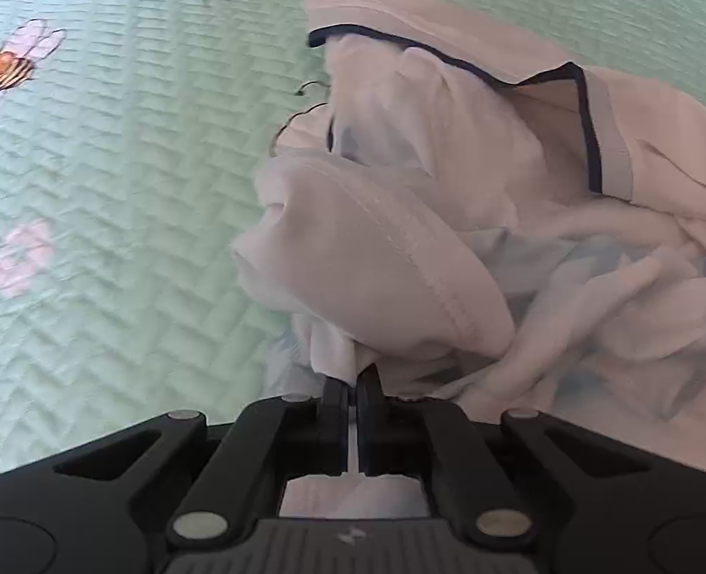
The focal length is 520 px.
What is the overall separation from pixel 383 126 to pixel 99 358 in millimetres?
178

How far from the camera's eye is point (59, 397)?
22.5 cm

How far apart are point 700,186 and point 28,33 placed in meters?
0.623

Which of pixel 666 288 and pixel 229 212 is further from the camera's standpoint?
pixel 229 212

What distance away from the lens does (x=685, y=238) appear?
0.226 meters

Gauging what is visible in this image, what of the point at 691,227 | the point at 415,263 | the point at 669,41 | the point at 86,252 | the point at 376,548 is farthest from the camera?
the point at 669,41

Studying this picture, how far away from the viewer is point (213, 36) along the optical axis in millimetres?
371

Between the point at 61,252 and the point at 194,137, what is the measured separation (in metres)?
0.111

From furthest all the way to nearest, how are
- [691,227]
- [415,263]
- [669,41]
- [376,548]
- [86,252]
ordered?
[669,41], [86,252], [691,227], [415,263], [376,548]

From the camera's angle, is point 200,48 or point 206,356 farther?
point 200,48

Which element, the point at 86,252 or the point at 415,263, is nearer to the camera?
the point at 415,263

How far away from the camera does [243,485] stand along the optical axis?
7.1 cm

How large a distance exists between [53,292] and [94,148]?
116 millimetres

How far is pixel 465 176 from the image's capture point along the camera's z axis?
21.5 centimetres

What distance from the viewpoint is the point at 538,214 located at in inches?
8.62

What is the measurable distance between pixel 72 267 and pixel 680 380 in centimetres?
31.0

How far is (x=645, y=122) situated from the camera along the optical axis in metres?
0.237

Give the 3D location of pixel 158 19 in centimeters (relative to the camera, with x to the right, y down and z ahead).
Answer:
(-17.9, -24.2, 40.0)

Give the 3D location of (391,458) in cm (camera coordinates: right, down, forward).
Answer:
(0.8, 3.4, 9.8)

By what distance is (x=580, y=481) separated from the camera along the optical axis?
0.068m

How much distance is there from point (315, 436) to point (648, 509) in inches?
2.44

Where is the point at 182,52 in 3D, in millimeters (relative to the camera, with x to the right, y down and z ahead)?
(-137, -186, 364)

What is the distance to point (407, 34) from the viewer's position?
0.269 m
